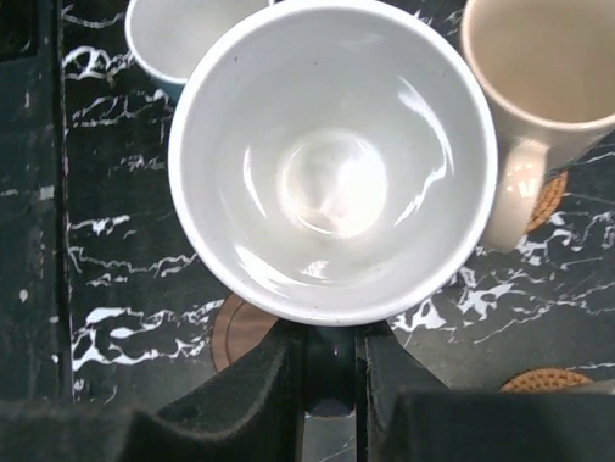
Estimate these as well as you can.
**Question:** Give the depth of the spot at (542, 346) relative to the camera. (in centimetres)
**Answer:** 32.9

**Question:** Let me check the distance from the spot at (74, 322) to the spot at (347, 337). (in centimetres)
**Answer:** 30.3

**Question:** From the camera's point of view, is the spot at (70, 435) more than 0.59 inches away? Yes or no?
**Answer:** Yes.

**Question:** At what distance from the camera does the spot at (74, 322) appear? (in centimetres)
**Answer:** 37.2

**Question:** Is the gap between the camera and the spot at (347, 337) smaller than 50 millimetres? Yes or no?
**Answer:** No.

